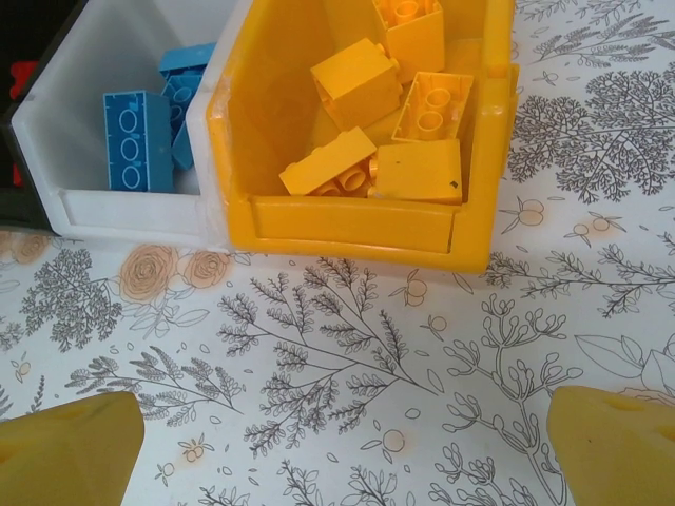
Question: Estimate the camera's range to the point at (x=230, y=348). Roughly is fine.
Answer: Around 213 mm.

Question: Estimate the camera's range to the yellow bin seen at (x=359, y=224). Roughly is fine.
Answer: Around 179 mm.

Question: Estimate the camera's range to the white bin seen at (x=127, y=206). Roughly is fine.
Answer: Around 217 mm.

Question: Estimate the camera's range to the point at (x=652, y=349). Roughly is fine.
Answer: Around 165 mm.

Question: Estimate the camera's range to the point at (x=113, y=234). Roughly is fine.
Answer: Around 227 mm.

